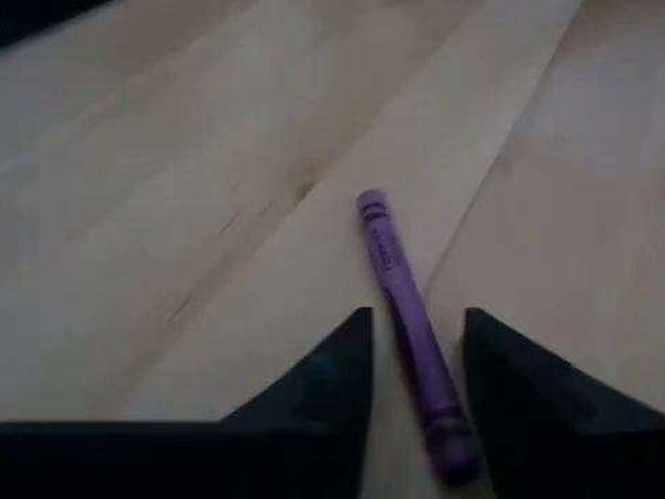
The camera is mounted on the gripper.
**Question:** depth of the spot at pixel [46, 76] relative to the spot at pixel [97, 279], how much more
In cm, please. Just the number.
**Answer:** 5.9

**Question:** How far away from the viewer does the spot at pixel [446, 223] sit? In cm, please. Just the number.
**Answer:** 12.1

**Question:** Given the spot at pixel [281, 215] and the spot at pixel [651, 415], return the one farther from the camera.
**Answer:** spot at pixel [281, 215]

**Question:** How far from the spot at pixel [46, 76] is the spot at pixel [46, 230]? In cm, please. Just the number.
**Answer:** 8.0

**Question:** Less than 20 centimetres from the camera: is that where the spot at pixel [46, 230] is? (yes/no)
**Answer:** Yes

